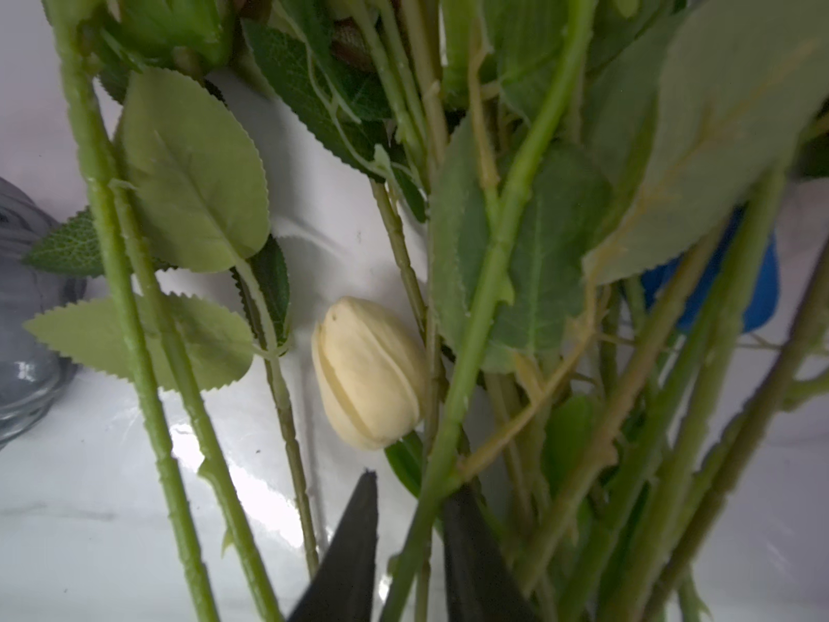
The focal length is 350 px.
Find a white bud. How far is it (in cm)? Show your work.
Pixel: (368, 359)
Edges: (319, 382), (424, 358)
Size in pixels = sqrt((424 - 319)**2 + (382 - 358)**2) = 108 px
Actual size ~ 3.0 cm
Distance = focal length * actual size / size in pixels = 350 * 3.0 / 108 = 9.7 cm
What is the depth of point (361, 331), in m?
0.098
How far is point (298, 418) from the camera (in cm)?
12.5
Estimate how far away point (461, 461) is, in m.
0.075
